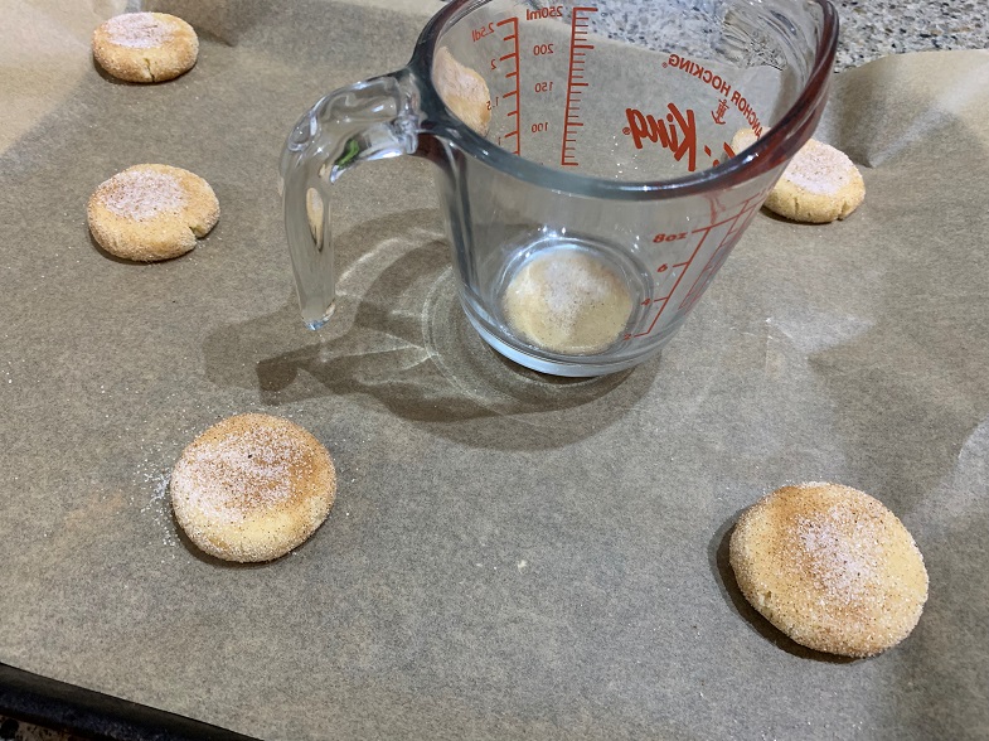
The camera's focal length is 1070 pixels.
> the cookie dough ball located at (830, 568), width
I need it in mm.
About 55mm.
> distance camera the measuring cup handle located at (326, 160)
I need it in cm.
It's 27.4cm away.
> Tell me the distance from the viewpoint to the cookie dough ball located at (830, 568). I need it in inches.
11.3in.
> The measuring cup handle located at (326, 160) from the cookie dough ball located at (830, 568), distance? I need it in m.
Close to 0.171m.
